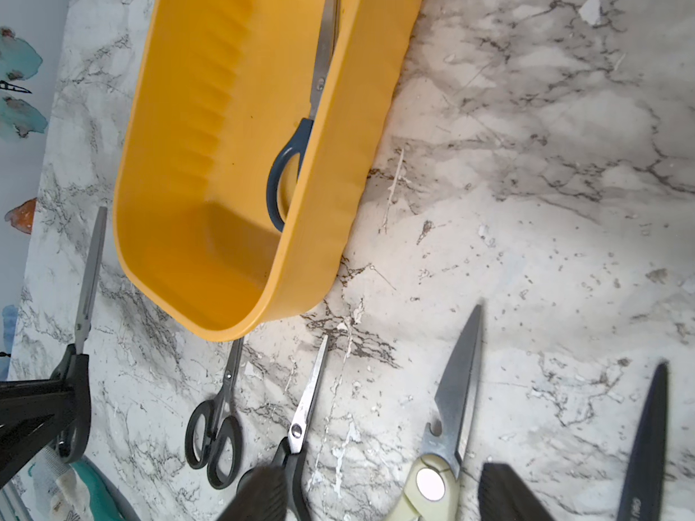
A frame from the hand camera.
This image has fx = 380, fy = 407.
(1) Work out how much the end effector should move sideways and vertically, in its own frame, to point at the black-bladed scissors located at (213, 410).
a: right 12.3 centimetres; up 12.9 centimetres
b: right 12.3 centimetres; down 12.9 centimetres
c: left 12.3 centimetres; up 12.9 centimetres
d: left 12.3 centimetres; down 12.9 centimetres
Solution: d
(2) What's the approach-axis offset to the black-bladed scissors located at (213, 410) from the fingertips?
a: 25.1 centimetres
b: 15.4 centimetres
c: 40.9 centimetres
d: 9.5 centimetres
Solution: b
